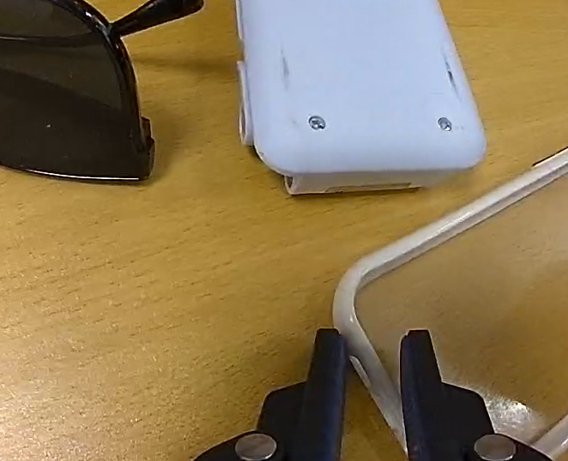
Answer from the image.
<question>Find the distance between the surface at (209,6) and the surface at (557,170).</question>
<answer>~0.129 m</answer>
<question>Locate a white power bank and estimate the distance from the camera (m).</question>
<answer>(341,53), 0.134 m</answer>
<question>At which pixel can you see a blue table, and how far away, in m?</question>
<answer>Blue table not visible</answer>
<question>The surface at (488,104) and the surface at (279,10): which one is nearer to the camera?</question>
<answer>The surface at (279,10)</answer>
